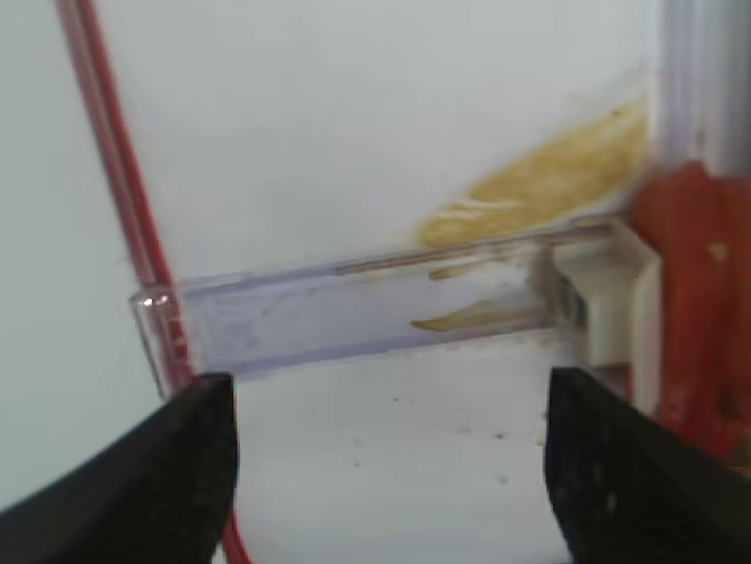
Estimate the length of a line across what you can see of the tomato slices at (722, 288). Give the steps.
True size ≈ 6.6 cm
Opposite edges: (707, 170), (743, 438)
Apparent size = √((743 - 707)² + (438 - 170)²) = 270 px
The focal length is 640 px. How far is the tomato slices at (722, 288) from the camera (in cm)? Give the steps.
Depth = focal length · true size / apparent size = 640 · 6.6 / 270 = 15.6 cm
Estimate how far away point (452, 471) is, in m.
0.236
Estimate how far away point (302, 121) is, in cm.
19.3
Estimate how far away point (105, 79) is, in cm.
19.1
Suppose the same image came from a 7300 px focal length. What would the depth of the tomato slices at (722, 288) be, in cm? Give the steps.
Depth = focal length · true size / apparent size = 7300 · 6.6 / 270 = 178.4 cm
